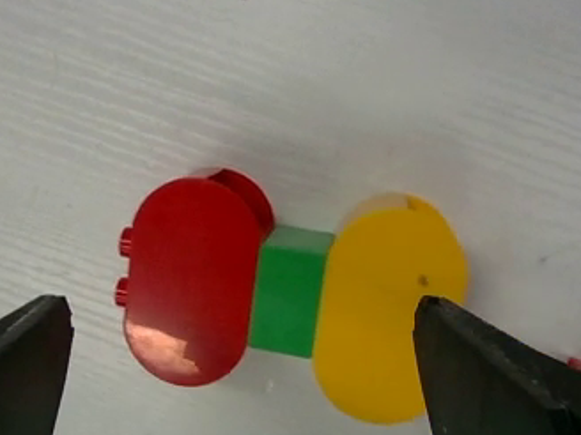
> A curtain drawn sideways across the camera's view hides the red round lego located at column 199, row 230 sooner than the green brick located at column 293, row 253. Was it drawn from the left or right?
left
> A tool is carried from the green brick located at column 293, row 253 straight over to the red round lego located at column 199, row 230. Does it head left or right in the picture?
left
